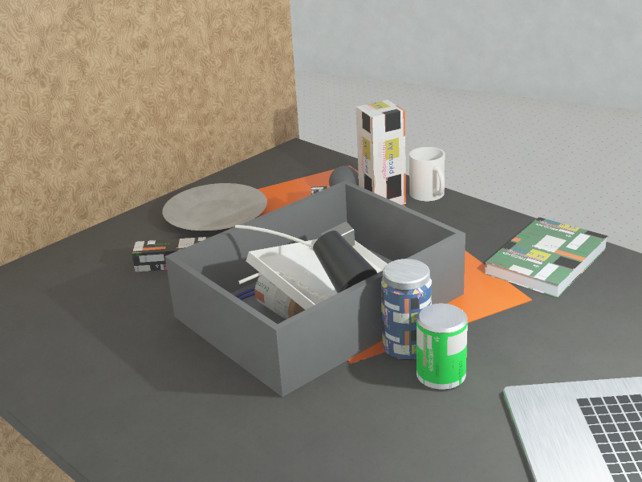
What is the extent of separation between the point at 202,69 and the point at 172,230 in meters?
0.370

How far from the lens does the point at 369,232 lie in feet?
5.518

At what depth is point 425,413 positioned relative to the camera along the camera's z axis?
128.8 centimetres

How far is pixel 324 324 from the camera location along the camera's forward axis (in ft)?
4.399

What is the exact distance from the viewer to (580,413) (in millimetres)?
1252

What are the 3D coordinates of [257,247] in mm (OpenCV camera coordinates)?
(-113, 12, 1595)

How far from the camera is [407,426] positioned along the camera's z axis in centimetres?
126.6

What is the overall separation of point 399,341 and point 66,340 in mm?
559

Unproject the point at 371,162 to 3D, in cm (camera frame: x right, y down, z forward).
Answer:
(10.2, -15.6, 179.3)

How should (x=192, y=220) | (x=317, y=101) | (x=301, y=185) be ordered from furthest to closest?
(x=317, y=101), (x=301, y=185), (x=192, y=220)

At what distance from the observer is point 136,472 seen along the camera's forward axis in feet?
3.980

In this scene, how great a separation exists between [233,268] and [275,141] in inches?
25.98

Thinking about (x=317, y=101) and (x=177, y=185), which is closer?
(x=177, y=185)

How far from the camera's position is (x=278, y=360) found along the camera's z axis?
4.280 feet

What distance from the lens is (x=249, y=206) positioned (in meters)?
1.875

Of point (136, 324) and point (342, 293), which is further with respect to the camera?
point (136, 324)

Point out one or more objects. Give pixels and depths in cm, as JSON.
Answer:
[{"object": "cup", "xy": [341, 261], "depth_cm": 137.2}, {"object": "box", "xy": [382, 149], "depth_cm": 178.2}]

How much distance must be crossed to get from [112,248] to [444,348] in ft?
2.526
